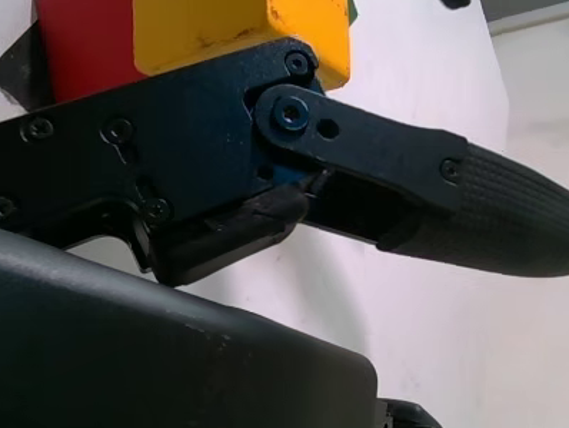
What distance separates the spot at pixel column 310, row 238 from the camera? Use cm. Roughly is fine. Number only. 33
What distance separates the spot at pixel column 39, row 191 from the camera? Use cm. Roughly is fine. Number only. 8
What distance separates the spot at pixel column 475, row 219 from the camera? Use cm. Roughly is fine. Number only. 9
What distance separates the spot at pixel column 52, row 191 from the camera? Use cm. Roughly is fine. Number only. 8
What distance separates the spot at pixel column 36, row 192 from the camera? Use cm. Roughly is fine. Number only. 8
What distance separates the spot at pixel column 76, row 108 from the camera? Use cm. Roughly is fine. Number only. 8
